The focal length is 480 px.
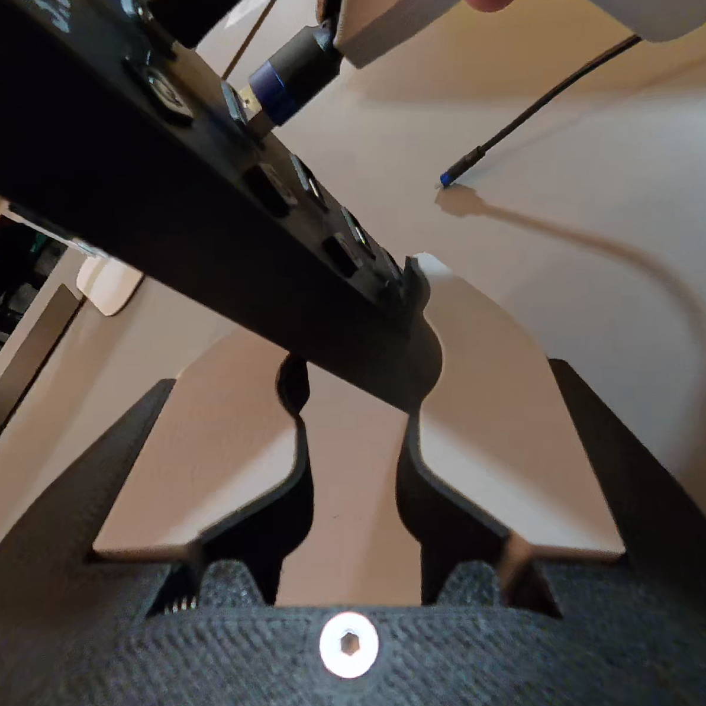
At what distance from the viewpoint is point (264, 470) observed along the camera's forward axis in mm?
75

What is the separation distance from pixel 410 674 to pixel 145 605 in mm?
32

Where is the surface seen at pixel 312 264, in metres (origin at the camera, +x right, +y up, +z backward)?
(-0.007, 0.016, -0.081)

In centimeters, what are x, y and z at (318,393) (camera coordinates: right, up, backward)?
(-1.8, -1.9, -24.8)

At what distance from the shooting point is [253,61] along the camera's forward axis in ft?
1.586

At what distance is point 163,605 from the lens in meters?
0.063

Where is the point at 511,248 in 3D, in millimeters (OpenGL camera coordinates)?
(70, 48, -208)

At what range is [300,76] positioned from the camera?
0.086 meters

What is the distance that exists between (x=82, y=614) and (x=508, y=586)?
0.177ft

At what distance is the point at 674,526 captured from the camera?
6.7 centimetres

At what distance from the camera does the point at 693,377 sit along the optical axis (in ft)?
0.490

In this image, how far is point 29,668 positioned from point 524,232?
20.8cm

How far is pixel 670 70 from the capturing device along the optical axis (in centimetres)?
19.0

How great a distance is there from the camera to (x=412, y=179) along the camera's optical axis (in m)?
0.265

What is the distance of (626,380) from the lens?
161 millimetres
